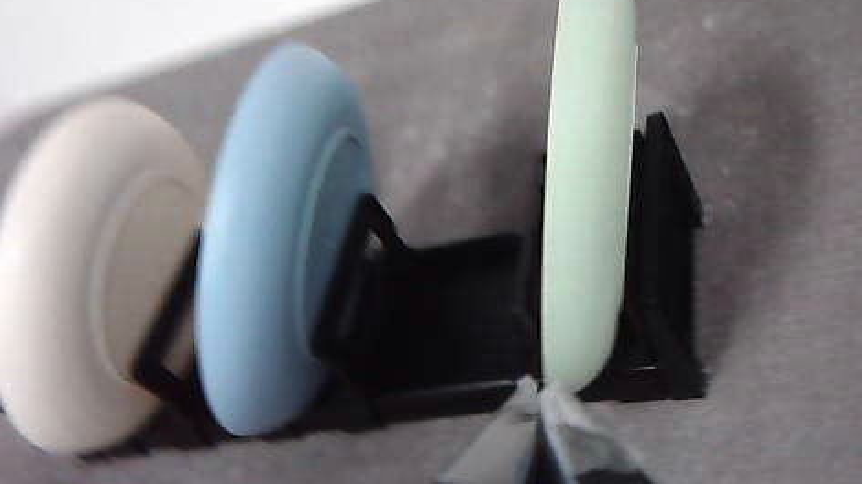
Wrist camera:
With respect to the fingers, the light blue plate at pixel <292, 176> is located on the left.
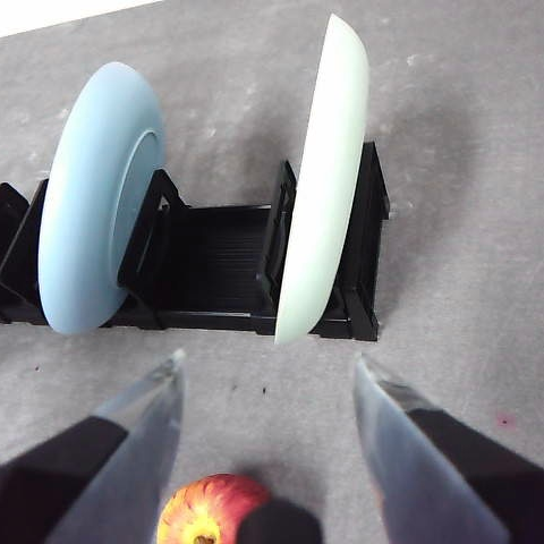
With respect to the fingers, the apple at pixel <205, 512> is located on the left.
